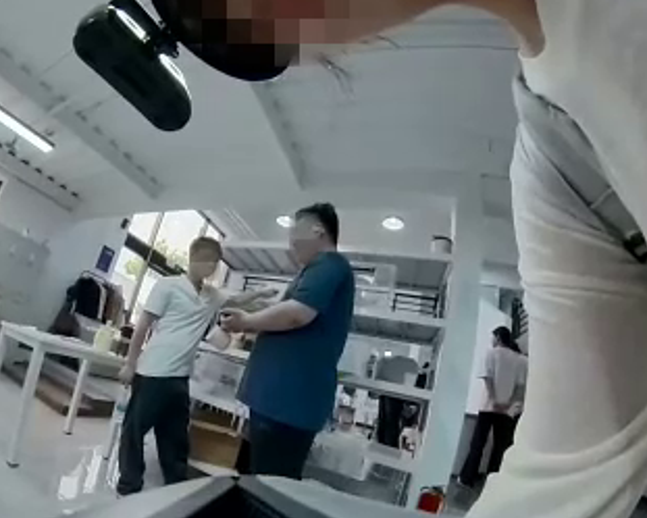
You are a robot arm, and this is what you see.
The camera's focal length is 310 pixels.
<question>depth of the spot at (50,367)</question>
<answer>Approximately 2.90 meters</answer>
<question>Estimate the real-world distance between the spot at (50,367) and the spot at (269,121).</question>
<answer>Approximately 3.97 meters</answer>
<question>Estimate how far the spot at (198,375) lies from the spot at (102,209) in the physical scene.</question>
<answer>Approximately 3.38 meters</answer>
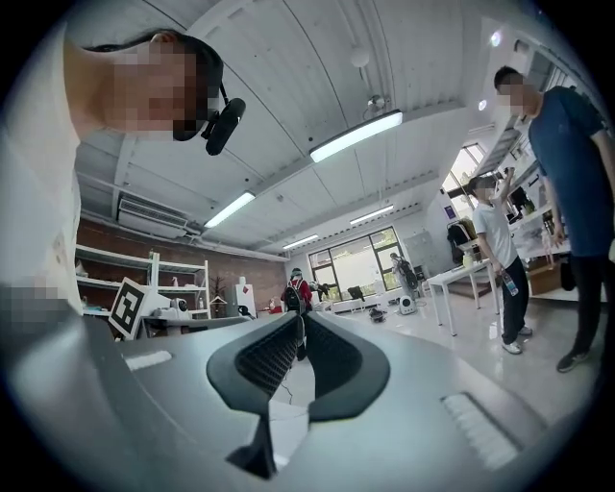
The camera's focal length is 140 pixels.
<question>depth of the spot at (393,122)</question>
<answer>Approximately 1.20 meters</answer>
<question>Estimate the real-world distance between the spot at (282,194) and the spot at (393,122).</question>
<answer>Approximately 2.10 meters</answer>
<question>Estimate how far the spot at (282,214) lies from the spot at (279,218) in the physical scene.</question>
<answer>Approximately 0.17 meters</answer>
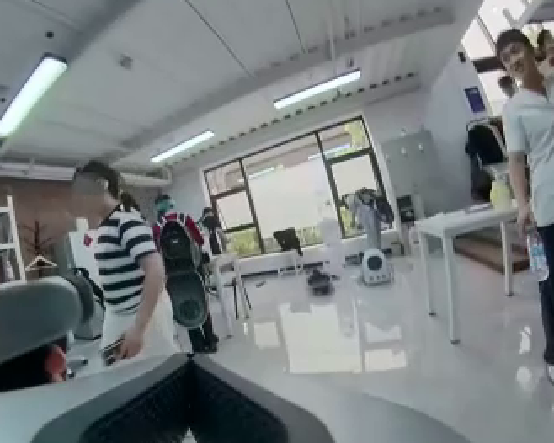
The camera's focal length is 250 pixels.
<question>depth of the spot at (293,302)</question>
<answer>Approximately 3.19 meters</answer>
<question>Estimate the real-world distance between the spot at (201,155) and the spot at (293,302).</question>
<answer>Approximately 3.68 meters</answer>
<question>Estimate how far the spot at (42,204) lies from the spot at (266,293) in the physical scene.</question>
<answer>Approximately 3.67 meters</answer>
